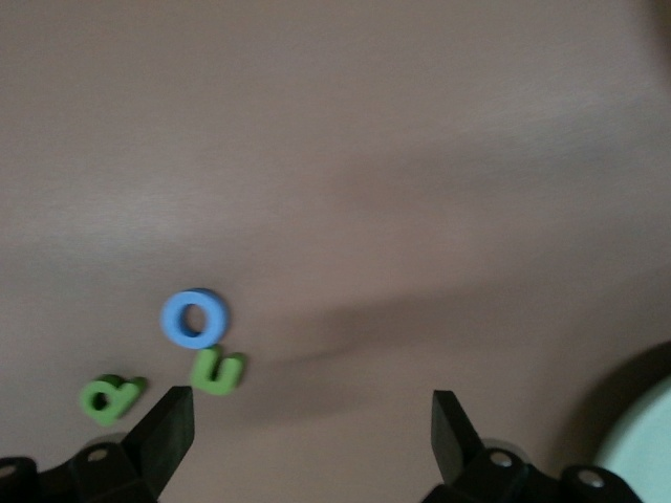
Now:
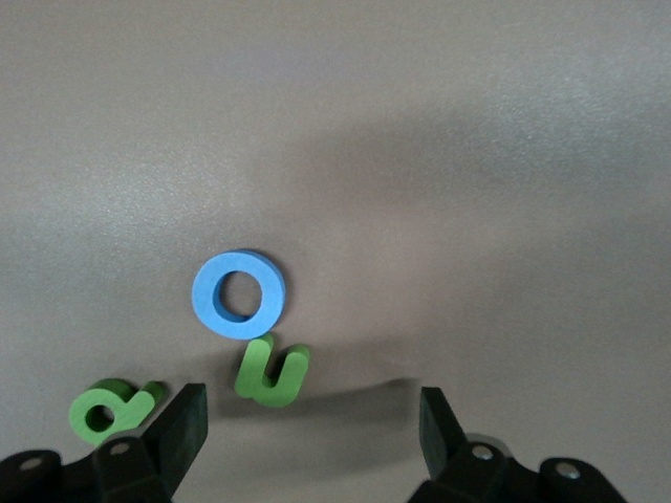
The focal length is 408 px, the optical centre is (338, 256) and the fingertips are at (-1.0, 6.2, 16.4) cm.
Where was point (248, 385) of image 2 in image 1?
[198, 379]
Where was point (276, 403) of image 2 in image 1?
[217, 392]
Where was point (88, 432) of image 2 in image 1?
[92, 410]
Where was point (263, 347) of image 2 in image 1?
[209, 355]
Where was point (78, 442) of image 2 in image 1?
[84, 419]
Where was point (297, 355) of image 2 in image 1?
[231, 360]
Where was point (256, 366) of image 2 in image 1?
[203, 366]
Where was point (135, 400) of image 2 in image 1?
[125, 389]
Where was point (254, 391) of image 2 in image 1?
[202, 383]
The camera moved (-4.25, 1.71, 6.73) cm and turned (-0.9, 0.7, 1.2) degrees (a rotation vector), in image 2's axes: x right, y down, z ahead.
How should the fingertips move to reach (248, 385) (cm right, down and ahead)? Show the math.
In image 1: (198, 379)
Lens distortion: small
Corrected for the turn = (198, 379) rotated by (0.9, -0.7, -1.2) degrees = (196, 375)
Parallax in x = 196 - 248 = -52 px
Pixels from centre = 196 - 338 = -142 px
Depth = (focal length * move right - pixels from centre * move ahead) / parallax = (408 * (-4.25) - (-142) * 6.73) / (-52) = (-1734 - (-955.66)) / (-52) = -778.34 / (-52) = 15.0 cm
Right of the camera = (x - centre x) * depth / focal length = (248 - 338) * 15.0 / 408 = -3.3 cm
Down from the camera = (y - centre y) * depth / focal length = (385 - 256) * 15.0 / 408 = 4.7 cm
From the fingertips = (right, down, depth) - fingertips = (-3.3, 4.7, 15.0) - (-1.0, 6.2, 16.4) = (-2.3, -1.5, -1.4) cm
Between the fingers? maybe
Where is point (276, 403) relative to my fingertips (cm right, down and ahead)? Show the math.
In image 1: (217, 392)
Lens distortion: small
Corrected for the turn = (217, 392) rotated by (0.9, -0.7, -1.2) degrees = (215, 388)
Parallax in x = 215 - 276 = -61 px
Pixels from centre = 215 - 338 = -123 px
Depth = (focal length * move right - pixels from centre * move ahead) / parallax = (408 * (-4.25) - (-123) * 6.73) / (-61) = (-1734 - (-827.79)) / (-61) = -906.21 / (-61) = 14.9 cm
Right of the camera = (x - centre x) * depth / focal length = (276 - 338) * 14.9 / 408 = -2.3 cm
Down from the camera = (y - centre y) * depth / focal length = (403 - 256) * 14.9 / 408 = 5.4 cm
From the fingertips = (right, down, depth) - fingertips = (-2.3, 5.4, 14.9) - (-1.0, 6.2, 16.4) = (-1.3, -0.8, -1.5) cm
Between the fingers? yes
